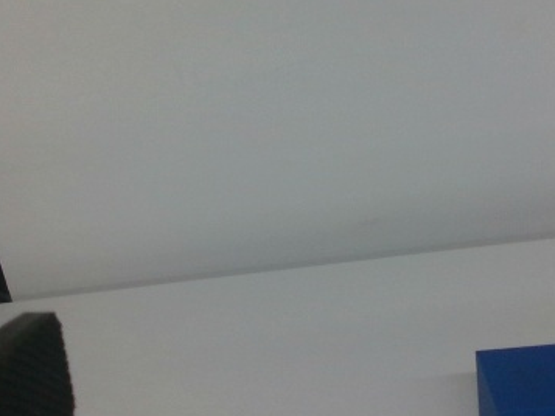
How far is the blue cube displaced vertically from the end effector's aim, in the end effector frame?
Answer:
Down 14.9cm.
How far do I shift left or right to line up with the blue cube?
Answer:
Right 10.4cm.
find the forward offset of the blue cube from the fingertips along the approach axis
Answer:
16.9cm.
